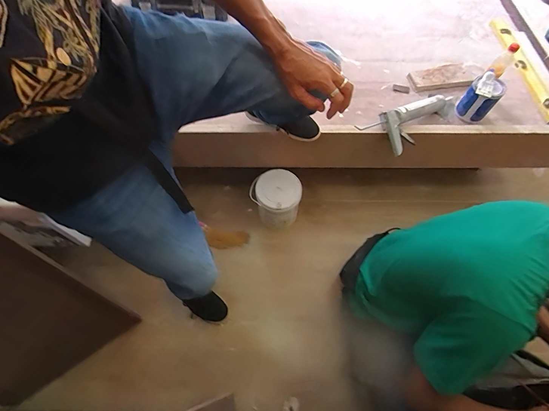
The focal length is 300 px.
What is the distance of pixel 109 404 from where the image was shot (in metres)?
0.96

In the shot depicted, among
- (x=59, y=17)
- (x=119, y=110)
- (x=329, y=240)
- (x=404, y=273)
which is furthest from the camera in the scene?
(x=329, y=240)

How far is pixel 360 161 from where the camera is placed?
3.543 ft

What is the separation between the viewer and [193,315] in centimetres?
109.3

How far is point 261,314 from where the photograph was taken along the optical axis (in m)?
1.09

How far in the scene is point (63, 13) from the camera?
0.29 m

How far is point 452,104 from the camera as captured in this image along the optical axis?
113.9 cm

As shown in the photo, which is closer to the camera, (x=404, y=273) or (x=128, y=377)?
(x=404, y=273)

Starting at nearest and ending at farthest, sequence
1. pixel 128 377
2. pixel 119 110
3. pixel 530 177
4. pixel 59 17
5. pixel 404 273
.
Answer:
1. pixel 59 17
2. pixel 119 110
3. pixel 404 273
4. pixel 128 377
5. pixel 530 177

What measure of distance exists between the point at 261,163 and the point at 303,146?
16.8 centimetres

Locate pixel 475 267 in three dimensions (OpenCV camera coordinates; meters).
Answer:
(0.401, 0.124, 0.591)

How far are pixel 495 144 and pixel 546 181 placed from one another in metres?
0.76

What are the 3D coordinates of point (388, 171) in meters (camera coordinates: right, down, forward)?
(0.539, -0.162, 1.405)

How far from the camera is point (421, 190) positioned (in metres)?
1.34

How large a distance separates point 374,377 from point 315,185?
80.5 centimetres

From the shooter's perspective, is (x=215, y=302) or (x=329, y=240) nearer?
(x=215, y=302)

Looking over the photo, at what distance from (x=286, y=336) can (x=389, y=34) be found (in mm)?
1350

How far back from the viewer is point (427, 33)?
135.2 cm

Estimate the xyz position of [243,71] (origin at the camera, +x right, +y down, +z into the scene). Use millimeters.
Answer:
(-50, -219, 485)

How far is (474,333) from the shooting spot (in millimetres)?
569

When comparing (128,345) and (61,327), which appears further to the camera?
(128,345)

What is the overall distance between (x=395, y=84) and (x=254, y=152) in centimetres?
63.1

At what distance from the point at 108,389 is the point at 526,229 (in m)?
1.27
